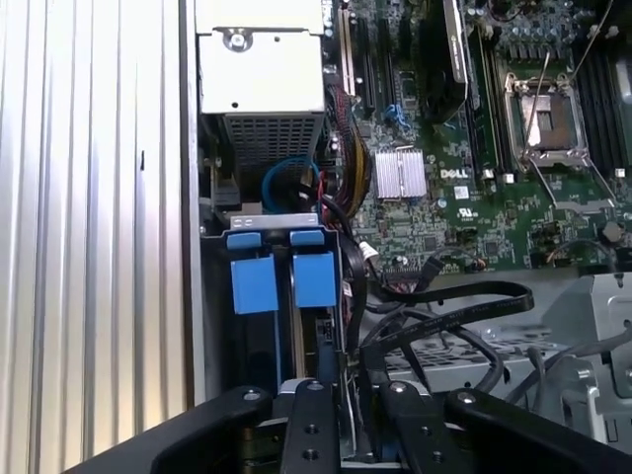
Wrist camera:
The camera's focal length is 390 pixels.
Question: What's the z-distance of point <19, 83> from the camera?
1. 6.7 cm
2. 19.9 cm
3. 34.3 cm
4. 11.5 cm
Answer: 3. 34.3 cm

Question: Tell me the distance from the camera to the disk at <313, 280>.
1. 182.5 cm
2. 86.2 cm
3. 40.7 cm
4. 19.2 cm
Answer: 4. 19.2 cm

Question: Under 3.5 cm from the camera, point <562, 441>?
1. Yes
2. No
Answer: 2. No

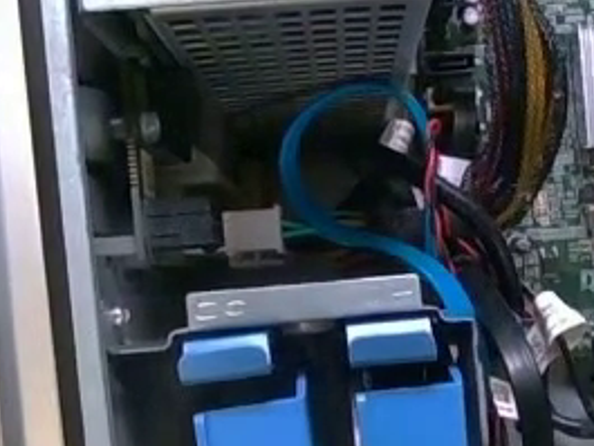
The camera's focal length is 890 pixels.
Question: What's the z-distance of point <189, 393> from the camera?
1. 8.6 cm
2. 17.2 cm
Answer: 2. 17.2 cm

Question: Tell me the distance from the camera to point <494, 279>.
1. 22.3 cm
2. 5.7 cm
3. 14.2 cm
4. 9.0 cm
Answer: 1. 22.3 cm

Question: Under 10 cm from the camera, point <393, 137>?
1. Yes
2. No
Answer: 2. No

